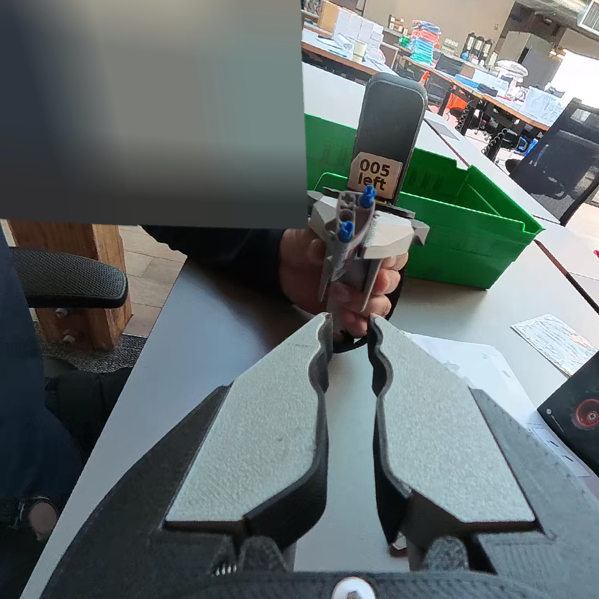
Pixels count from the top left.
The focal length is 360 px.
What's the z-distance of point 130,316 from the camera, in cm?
It's 138.9cm away.
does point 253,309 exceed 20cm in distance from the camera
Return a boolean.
True
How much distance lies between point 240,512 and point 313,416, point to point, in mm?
Looks like 27mm.
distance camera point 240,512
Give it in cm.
Point 240,512 sits about 6.2cm away.
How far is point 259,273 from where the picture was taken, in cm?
35.4cm or so.
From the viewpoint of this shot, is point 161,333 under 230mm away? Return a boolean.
False
